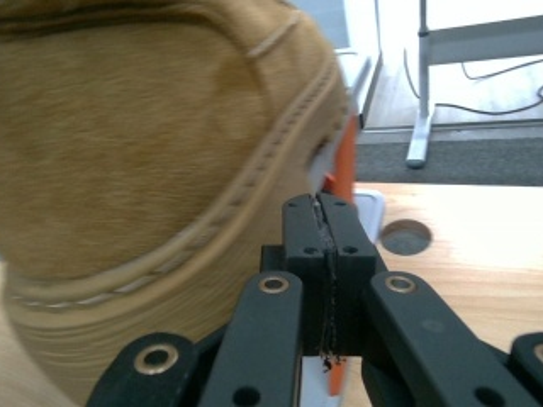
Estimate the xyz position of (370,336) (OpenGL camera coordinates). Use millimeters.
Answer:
(20, -27, -74)

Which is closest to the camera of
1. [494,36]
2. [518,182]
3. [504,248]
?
[504,248]

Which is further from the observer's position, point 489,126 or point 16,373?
point 489,126

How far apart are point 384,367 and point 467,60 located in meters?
1.693

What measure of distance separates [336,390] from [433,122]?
161.6 centimetres

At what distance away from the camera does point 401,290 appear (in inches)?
2.67

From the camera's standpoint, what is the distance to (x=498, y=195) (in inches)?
14.66

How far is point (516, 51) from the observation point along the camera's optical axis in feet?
4.492

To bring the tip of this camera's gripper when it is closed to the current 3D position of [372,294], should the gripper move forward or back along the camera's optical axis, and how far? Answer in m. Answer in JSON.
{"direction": "back", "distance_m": 0.043}

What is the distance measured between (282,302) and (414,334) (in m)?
0.022

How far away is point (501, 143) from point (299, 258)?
162.1cm

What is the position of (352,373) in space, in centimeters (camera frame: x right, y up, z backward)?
(6.1, -12.9, -27.6)

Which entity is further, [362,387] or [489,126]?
[489,126]

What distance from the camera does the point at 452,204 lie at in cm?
38.0

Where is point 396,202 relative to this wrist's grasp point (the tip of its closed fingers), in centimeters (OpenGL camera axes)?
(12.6, 0.7, -29.3)

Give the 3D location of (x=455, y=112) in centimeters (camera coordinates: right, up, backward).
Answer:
(84.1, 41.4, -165.1)

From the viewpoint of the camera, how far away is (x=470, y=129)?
152.2 cm

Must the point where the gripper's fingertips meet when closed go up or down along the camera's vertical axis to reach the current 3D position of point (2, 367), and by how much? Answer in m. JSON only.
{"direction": "down", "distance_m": 0.157}

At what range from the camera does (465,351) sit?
5.2cm

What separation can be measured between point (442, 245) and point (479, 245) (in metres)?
0.032

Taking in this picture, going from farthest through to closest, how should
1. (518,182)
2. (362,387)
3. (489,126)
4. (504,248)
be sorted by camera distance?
(489,126)
(518,182)
(504,248)
(362,387)

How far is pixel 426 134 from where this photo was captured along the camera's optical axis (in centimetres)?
152.0

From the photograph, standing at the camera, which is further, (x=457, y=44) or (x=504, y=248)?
(x=457, y=44)

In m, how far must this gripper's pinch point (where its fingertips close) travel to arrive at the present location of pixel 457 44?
1.628

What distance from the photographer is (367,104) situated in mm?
1852

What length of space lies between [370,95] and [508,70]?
68.9 centimetres

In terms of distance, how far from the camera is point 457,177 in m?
1.325
